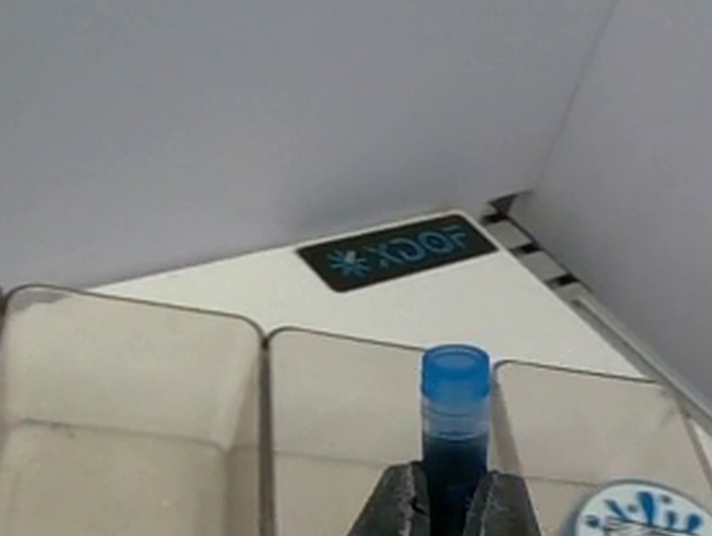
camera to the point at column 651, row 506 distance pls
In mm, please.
303 mm.
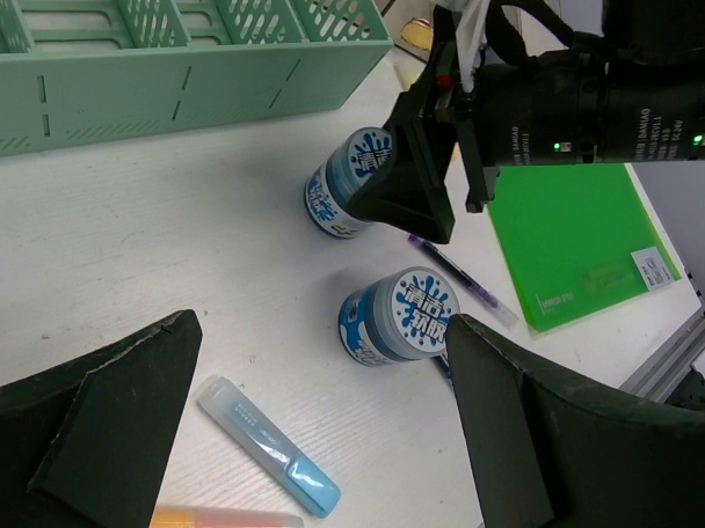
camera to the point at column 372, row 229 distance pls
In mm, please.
403 mm.
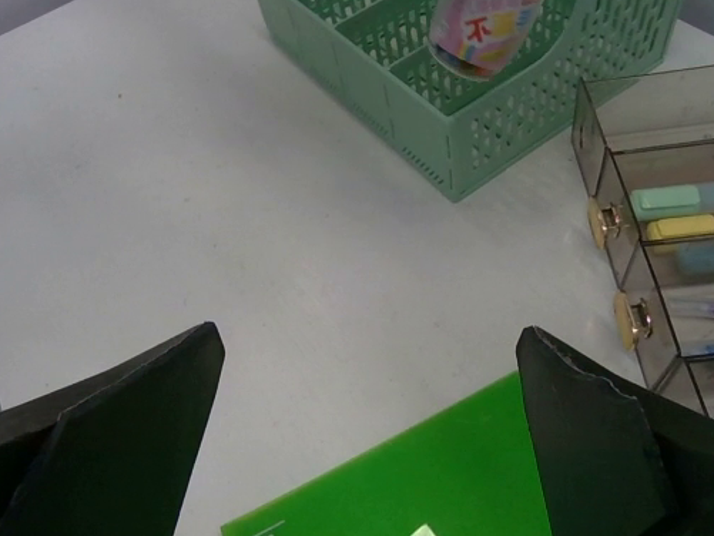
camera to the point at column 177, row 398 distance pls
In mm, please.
123 mm.
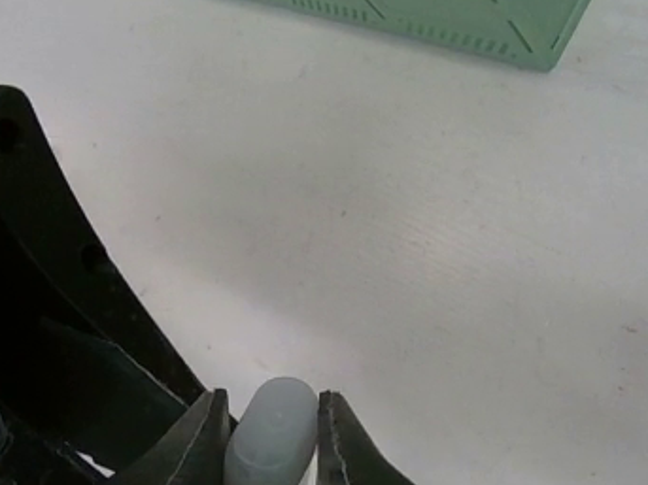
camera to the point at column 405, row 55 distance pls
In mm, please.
363 mm.
